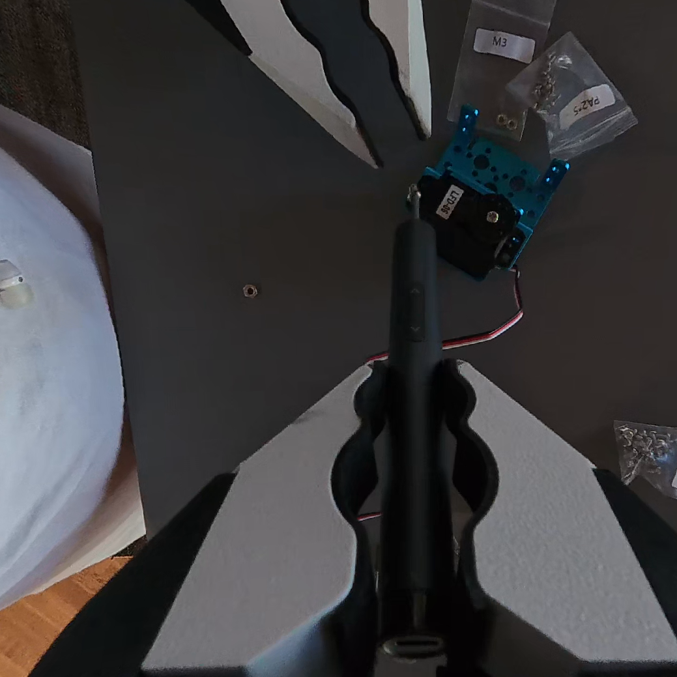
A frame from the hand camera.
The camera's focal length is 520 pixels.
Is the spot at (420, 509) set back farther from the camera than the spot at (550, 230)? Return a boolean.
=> False
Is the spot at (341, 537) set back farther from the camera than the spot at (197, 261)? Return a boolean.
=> False
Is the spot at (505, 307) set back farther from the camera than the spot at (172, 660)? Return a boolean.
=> True
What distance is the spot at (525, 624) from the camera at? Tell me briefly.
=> Maybe 6.0 cm.
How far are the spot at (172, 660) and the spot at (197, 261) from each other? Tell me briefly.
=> Somewhere around 26.2 cm.
